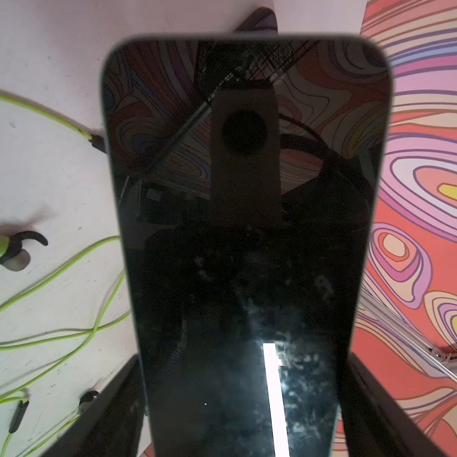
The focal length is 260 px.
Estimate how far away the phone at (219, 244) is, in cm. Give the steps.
Physical size ~ 7.0 cm
Edge pixels: (122, 244), (366, 246)
Size in the image = sqrt((366 - 122)**2 + (246 - 244)**2) = 244 px
Distance = focal length * physical size / size in the image = 260 * 7.0 / 244 = 7.5 cm
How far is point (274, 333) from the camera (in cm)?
8.2
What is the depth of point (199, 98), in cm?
6.2
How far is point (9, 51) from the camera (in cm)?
10.5
